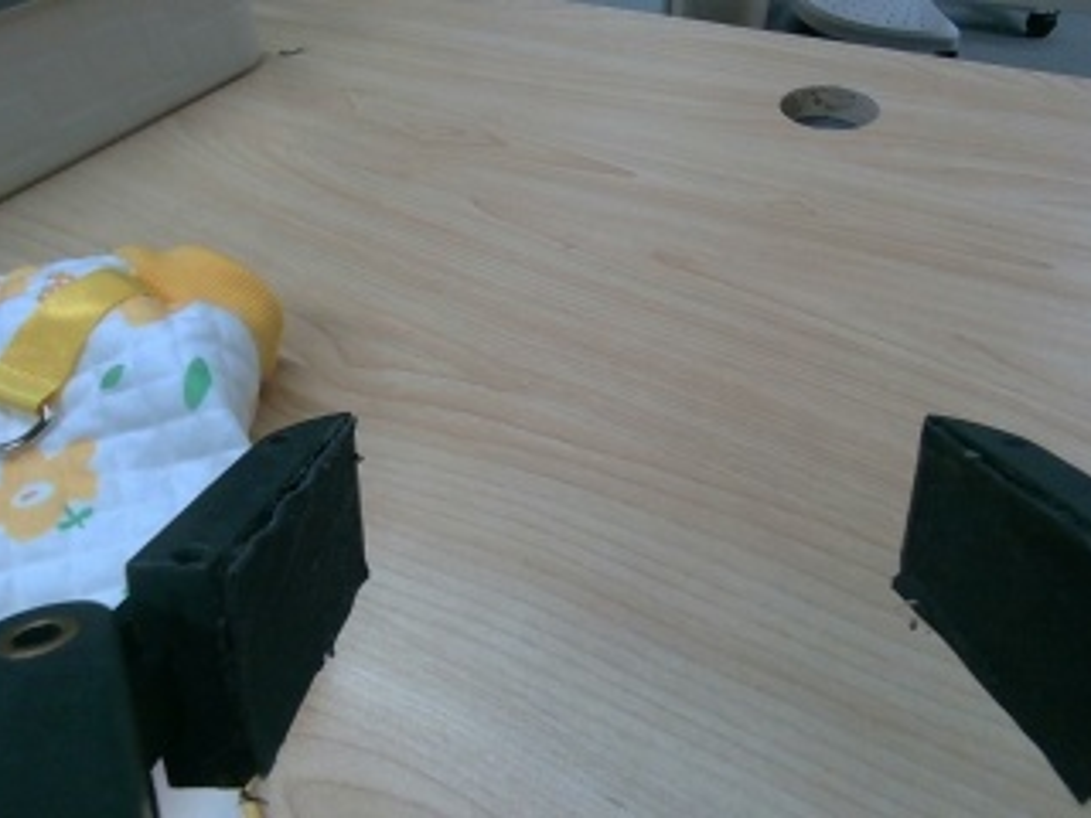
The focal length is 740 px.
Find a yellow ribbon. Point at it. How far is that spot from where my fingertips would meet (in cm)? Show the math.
Where the fingertips would meet: at (626, 465), depth ~ 11.2 cm
Yellow ribbon: at (35, 366), depth ~ 18.8 cm
Ahead = object depth - fingertip depth = 18.8 - 11.2 = 7.6 cm
Right of the fingertips ~ -14.5 cm
Down from the fingertips ~ -2.0 cm
Straight-line distance = sqrt(ahead**2 + right**2 + down**2) = sqrt(7.6**2 + (-14.5)**2 + (-2.0)**2) = 16.5 cm
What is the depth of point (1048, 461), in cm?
7.8
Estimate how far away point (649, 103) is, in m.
0.39
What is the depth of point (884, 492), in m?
0.21
